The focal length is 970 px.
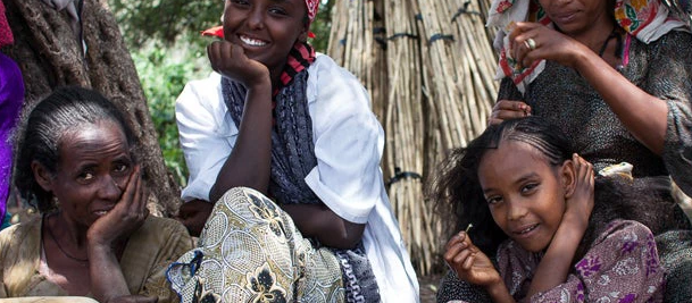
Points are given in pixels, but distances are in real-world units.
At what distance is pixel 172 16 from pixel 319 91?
269 inches

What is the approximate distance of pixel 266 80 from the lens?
277 cm

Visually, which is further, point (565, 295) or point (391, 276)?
point (391, 276)

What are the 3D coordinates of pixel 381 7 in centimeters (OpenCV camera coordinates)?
(19, -75, 508)

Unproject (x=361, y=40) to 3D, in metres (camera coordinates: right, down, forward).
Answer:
(0.08, -0.57, 4.98)

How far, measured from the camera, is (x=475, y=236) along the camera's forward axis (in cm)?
274

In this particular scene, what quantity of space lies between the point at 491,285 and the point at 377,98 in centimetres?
272

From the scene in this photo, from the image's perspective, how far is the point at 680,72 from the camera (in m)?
2.77

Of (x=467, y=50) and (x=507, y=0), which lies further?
(x=467, y=50)

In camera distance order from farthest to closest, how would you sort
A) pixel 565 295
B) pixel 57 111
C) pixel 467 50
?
1. pixel 467 50
2. pixel 57 111
3. pixel 565 295

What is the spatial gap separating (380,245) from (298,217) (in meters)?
0.27

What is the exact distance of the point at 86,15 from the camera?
12.2 feet

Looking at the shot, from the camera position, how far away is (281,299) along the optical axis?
2365mm

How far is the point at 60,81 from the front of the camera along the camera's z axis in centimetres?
355

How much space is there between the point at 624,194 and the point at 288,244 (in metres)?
0.91

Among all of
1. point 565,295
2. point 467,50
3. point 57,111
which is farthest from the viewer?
point 467,50

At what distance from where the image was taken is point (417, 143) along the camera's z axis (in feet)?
16.3

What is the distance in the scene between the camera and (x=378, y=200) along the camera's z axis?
2778 mm

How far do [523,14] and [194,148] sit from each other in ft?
3.70

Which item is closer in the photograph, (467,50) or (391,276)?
(391,276)

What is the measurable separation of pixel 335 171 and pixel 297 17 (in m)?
0.52

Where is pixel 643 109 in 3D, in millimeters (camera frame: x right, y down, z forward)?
(806, -114, 2589)

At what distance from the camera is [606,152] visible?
2.79m
